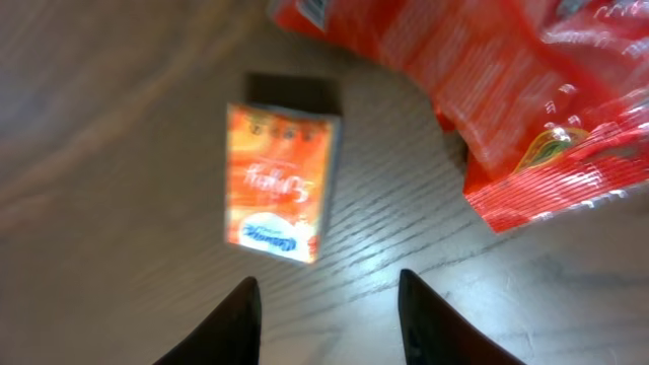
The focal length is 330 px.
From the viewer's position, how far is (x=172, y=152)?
0.652 feet

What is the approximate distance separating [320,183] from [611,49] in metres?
0.112

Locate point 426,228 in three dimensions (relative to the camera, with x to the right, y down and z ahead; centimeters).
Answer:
(5.7, 2.6, 18.0)

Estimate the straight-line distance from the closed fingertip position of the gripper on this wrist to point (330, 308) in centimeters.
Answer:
12.3

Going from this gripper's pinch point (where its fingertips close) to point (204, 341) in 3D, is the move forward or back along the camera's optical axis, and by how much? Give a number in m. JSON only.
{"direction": "back", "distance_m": 0.034}

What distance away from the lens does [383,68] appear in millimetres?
161

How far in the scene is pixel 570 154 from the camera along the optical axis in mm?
118

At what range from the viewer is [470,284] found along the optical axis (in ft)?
0.604

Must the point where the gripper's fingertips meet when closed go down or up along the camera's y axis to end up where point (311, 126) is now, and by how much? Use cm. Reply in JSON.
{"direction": "up", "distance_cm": 6.0}

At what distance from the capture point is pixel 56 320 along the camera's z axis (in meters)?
0.269

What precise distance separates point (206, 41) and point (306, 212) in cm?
10.6

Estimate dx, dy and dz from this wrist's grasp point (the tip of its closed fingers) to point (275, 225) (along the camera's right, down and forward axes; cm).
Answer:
(-2.3, -1.3, 6.8)

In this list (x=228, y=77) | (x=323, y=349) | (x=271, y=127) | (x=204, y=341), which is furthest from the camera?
(x=323, y=349)

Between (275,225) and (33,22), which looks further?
(33,22)

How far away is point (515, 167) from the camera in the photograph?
12.1cm

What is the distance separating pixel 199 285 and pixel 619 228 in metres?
0.244

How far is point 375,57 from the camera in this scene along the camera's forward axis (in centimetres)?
11.2

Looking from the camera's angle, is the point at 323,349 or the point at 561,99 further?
the point at 323,349

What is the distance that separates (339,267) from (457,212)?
75 mm

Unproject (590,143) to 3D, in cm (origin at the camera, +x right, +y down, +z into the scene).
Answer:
(9.5, -1.3, 11.5)

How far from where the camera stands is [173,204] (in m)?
0.210

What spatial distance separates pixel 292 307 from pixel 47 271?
0.653 feet

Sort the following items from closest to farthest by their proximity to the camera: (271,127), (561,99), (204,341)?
(204,341), (561,99), (271,127)

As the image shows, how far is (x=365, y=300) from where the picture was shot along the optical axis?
201 millimetres

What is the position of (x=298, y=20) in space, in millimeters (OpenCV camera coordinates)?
(-9, -65, 132)

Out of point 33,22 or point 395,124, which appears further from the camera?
point 33,22

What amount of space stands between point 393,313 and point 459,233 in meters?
0.065
